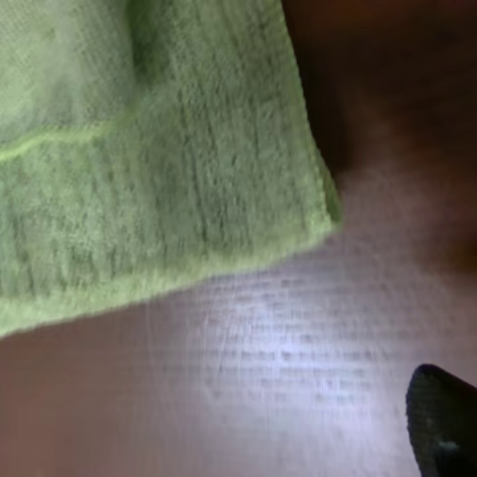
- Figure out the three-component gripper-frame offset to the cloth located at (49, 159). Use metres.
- 0.050 metres left, 0.035 metres up, 0.069 metres forward
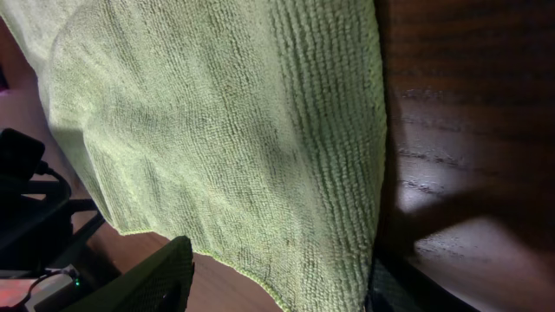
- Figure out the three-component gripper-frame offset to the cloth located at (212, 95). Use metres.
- 0.025 metres left, 0.046 metres up, 0.039 metres forward
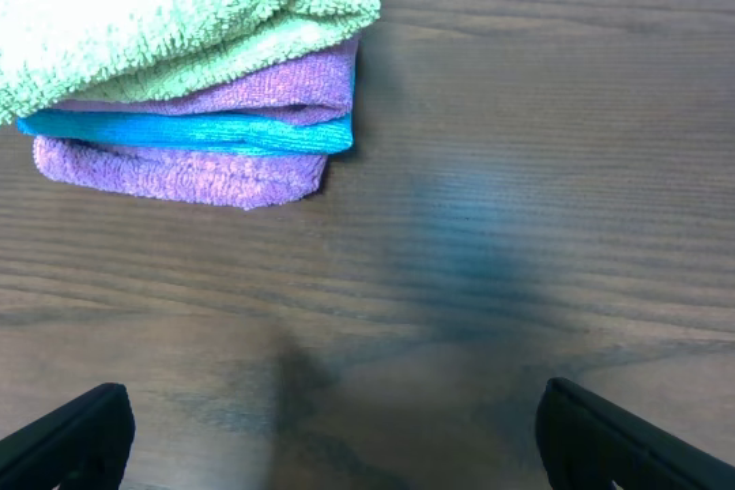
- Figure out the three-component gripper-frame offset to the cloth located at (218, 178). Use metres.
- 0.052 metres left, 0.007 metres up, 0.138 metres forward
